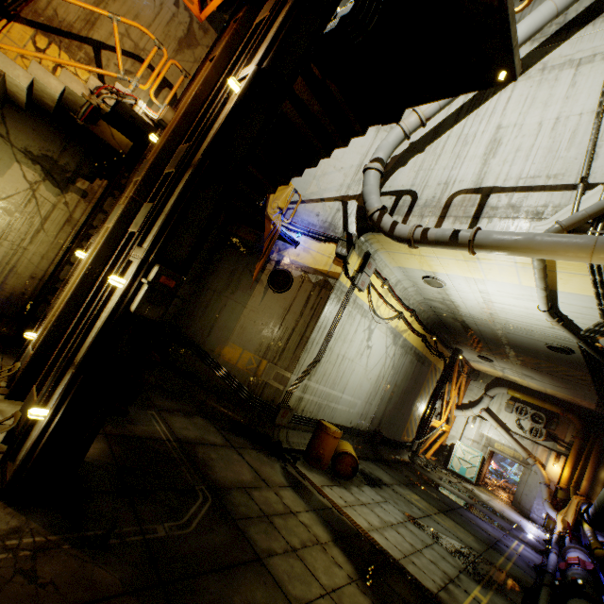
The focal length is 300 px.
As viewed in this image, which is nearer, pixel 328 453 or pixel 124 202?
pixel 124 202

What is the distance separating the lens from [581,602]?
635 centimetres

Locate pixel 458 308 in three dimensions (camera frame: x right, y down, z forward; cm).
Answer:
(637, 25, 1231)

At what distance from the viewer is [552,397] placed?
1903 cm

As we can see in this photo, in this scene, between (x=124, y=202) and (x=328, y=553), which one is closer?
(x=328, y=553)

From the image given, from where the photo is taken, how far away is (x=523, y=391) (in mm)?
20047

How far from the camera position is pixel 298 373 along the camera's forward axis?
9398 millimetres

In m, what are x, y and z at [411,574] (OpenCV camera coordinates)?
(2.08, 5.15, 5.71)

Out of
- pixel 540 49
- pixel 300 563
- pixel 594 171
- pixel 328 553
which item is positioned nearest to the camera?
pixel 300 563

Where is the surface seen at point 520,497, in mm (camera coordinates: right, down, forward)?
(13112, 11753, 18125)

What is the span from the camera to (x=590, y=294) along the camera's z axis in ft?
24.2

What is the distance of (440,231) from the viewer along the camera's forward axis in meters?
7.32

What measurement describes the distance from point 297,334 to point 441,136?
7.58 metres

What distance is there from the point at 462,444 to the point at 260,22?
23648 mm

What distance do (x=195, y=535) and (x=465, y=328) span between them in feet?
45.8

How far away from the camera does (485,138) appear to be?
328 inches

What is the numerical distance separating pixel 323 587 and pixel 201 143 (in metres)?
6.56

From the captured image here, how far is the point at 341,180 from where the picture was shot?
10.4 meters

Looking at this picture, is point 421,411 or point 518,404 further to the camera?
point 518,404

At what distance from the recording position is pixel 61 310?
520 cm

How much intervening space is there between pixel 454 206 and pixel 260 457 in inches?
325

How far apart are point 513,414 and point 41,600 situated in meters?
23.8

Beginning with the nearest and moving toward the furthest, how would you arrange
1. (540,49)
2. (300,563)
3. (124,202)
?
(300,563)
(124,202)
(540,49)
